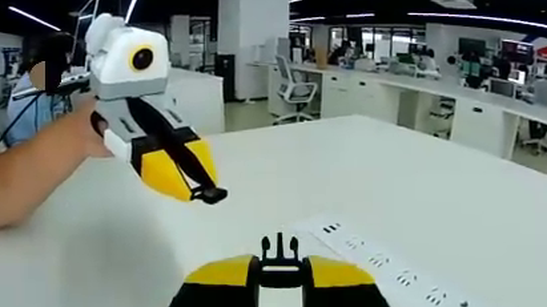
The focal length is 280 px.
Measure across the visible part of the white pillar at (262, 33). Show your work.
Real size ≈ 129.2 cm
Opposite edges: (218, 33), (288, 33)
Apparent size = 288 - 218 = 70 px
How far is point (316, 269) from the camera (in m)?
0.100
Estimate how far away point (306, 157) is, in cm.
60.1
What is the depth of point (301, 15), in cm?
523.0
